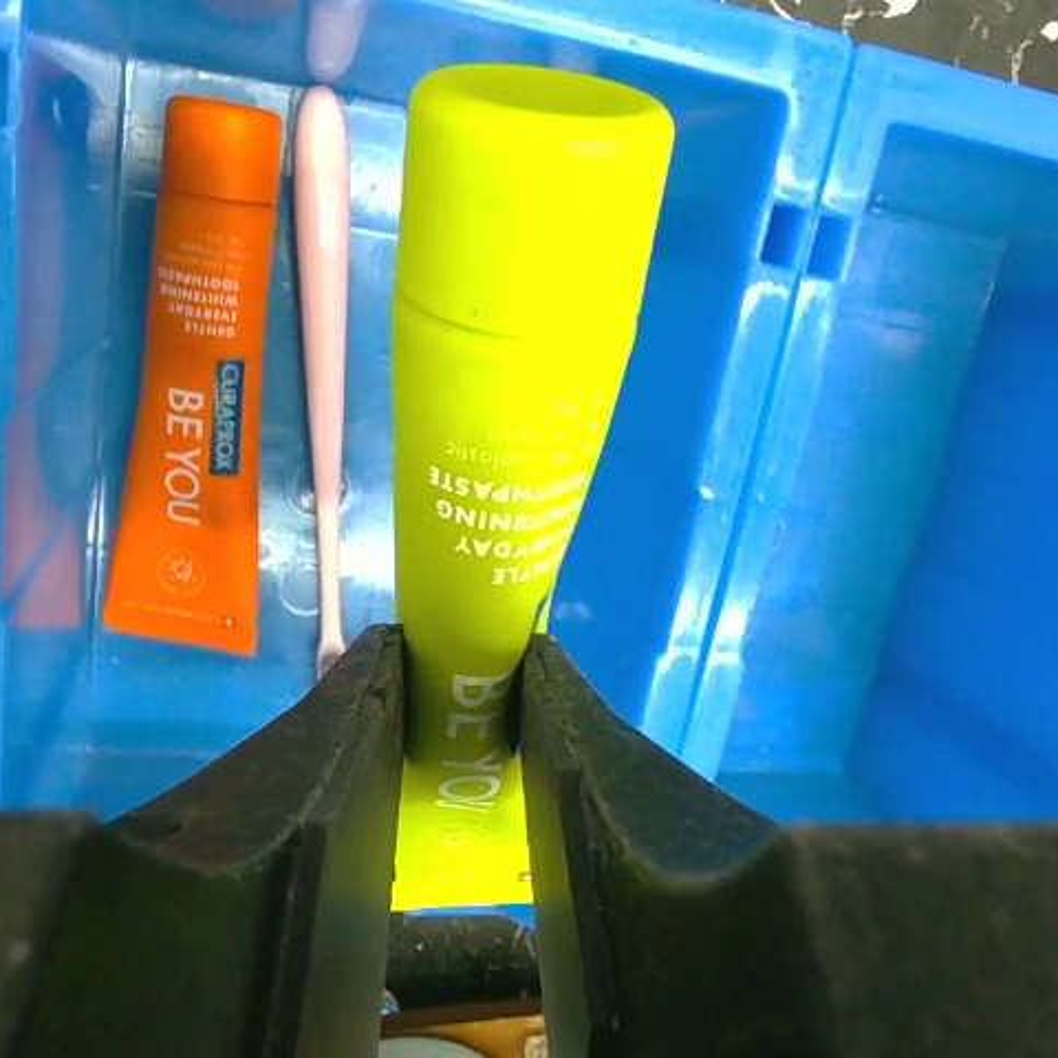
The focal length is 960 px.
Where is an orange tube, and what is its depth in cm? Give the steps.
Position in the image: (184, 574)
Edges: (178, 641), (245, 107)
Apparent size = sqrt((245 - 178)^2 + (641 - 107)^2) = 538 px
Physical size: about 14.7 cm
Depth = focal length * physical size / apparent size = 960 * 14.7 / 538 = 26.2 cm
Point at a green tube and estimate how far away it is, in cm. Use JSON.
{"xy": [541, 144], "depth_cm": 8.9}
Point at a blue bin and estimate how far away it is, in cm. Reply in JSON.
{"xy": [1026, 314], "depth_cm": 30.5}
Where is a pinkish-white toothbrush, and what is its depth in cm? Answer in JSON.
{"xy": [318, 177], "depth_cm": 25.2}
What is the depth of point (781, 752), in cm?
36.1
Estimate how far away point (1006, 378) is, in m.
0.311
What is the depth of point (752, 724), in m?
0.354
